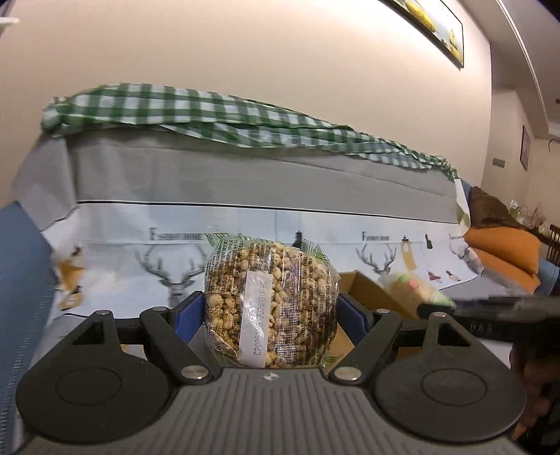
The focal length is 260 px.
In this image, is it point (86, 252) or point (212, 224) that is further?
point (212, 224)

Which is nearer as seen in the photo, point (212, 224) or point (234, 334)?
point (234, 334)

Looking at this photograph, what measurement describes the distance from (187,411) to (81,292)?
1.666 ft

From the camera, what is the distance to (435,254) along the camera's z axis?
936 millimetres

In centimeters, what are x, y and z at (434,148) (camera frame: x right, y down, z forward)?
(86.0, -45.9, 113.9)

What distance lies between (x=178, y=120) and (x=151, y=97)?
98 mm

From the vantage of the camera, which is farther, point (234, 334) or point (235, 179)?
point (235, 179)

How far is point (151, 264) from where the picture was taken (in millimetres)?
534

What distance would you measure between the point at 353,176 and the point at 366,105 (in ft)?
1.224

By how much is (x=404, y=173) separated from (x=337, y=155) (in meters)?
0.342

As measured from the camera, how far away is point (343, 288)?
1.576 feet

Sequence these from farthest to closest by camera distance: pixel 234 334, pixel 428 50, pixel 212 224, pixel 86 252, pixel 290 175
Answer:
1. pixel 428 50
2. pixel 290 175
3. pixel 212 224
4. pixel 86 252
5. pixel 234 334

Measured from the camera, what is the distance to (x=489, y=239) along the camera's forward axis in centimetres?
97.5

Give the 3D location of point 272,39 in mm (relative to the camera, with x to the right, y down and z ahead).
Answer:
(-1, -651, 690)

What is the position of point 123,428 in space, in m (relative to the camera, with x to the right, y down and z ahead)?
(-0.031, 0.041, 0.036)

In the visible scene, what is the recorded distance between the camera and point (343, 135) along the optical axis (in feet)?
2.430

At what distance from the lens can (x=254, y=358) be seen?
0.113m

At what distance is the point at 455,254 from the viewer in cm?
100.8

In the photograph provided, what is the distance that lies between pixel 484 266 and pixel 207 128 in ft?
4.162

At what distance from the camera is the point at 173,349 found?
6.9cm

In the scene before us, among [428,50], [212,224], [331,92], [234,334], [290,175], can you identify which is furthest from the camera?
[428,50]

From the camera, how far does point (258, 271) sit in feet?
0.431

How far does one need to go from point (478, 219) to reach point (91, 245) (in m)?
1.614
